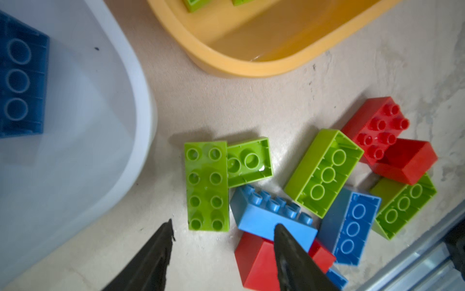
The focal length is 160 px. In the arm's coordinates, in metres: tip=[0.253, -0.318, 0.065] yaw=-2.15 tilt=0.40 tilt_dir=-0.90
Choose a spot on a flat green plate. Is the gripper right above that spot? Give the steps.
Flat green plate: pixel (206, 185)
Spot straight below the gripper: (217, 211)
Gap right in the image ≈ -0.007 m
Gap up in the image ≈ 0.017 m
Image right, in the arm's axes = (cos(yaw), sin(yaw)) = (cos(-2.15), sin(-2.15)) = (-0.547, -0.837)
Image up, in the arm's axes = (-sin(yaw), cos(yaw)) = (0.837, -0.547)
Move = gap right × image right + gap up × image up = -0.007 × (-0.547, -0.837) + 0.017 × (0.837, -0.547) = (0.018, -0.003) m
Target = tip + move = (0.253, -0.318) + (0.018, -0.003) = (0.271, -0.321) m
Length of the move = √(0.018² + (-0.003)²) = 0.018 m
Lined up (within 0.02 m)? 0.018 < 0.02, so yes
